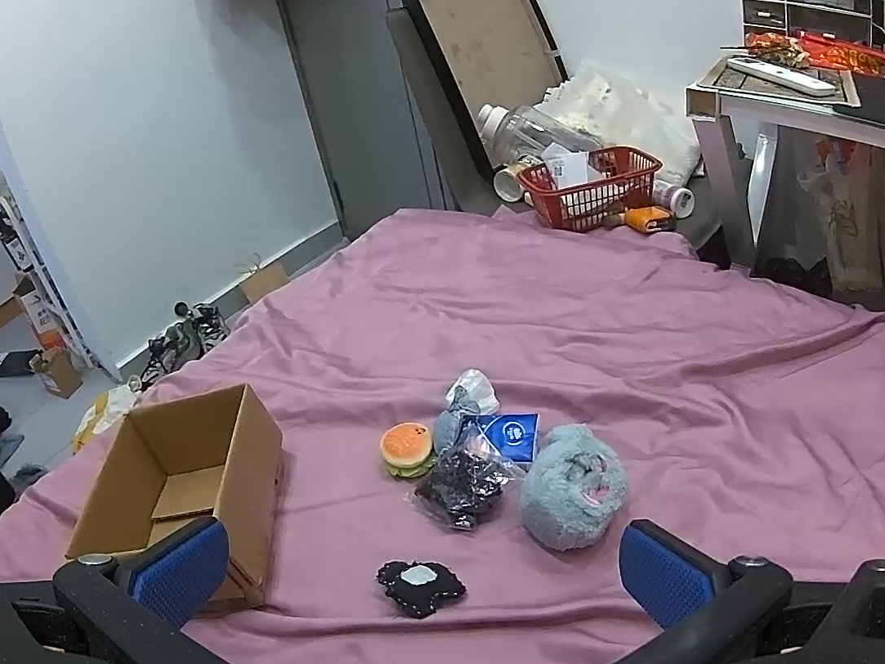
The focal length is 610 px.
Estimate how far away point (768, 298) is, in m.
0.597
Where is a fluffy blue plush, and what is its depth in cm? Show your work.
Position in the image: (573, 487)
Edges: (538, 544), (603, 442)
Size in the image = √((603 - 538)² + (544 - 442)²) = 121 px
Real size ≈ 8.8 cm
Distance = focal length · real size / size in the image = 610 · 8.8 / 121 = 44.4 cm
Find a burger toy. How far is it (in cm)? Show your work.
Position in the image: (407, 450)
Edges: (380, 453), (432, 448)
Size in the image = √((432 - 380)² + (453 - 448)²) = 52 px
Real size ≈ 4.6 cm
Distance = focal length · real size / size in the image = 610 · 4.6 / 52 = 54.0 cm
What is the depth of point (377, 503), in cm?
51.5
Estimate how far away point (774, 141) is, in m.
0.877
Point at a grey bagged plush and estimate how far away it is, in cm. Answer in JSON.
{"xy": [462, 410], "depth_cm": 51.7}
